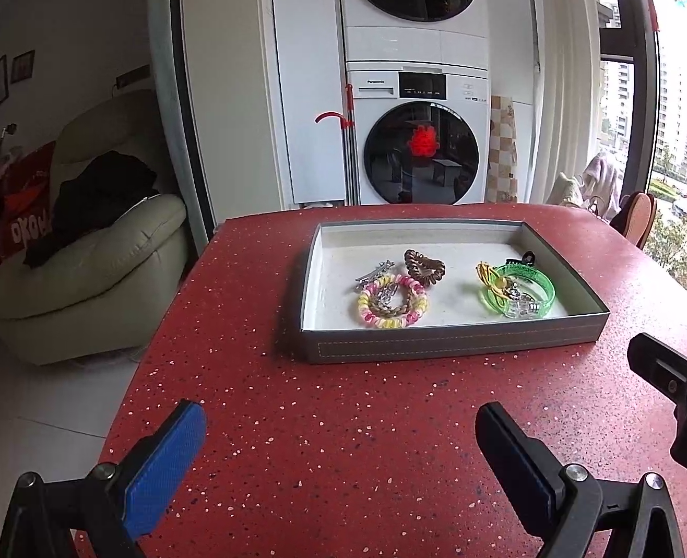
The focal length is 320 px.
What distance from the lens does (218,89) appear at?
836 millimetres

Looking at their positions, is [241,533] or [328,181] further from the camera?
[328,181]

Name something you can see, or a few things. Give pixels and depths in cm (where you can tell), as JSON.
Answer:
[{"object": "brown coil tie", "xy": [425, 265]}, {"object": "pink-and-yellow coil band", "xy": [392, 301]}, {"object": "grey tray", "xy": [456, 342], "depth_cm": 23.9}, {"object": "cream sofa", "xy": [91, 266], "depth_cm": 73.4}, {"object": "red speckled table", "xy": [336, 475], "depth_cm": 17.2}, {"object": "silver hair clip", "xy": [375, 273], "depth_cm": 35.1}]

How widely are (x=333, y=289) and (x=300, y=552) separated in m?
0.253

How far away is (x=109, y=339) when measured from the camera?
2.814 feet

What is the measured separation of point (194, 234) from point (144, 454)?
119.2cm

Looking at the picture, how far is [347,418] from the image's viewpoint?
209 mm

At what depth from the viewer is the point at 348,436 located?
19.7 centimetres

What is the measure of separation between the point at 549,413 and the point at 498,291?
0.132 meters

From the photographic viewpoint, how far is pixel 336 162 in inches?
50.95

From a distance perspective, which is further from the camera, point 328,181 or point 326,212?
point 328,181

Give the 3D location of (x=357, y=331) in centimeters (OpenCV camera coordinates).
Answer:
(1.0, 3.8, 23.3)

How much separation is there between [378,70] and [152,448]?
132.1 cm

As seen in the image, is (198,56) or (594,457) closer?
(594,457)

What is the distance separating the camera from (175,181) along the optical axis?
3.764 ft

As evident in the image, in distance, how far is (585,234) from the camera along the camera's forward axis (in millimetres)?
450

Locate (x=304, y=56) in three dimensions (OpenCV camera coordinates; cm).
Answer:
(-14.6, -88.2, 104.0)

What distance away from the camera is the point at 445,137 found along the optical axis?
3.944ft
